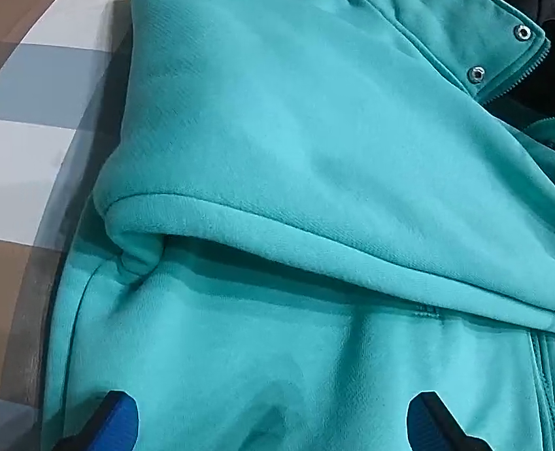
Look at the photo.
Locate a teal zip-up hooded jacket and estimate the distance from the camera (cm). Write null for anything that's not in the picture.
[304, 212], 13.0cm
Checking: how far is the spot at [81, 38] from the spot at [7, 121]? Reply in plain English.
Straight line: 7.0cm.
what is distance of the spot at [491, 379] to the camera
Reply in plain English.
Depth: 17.2cm.
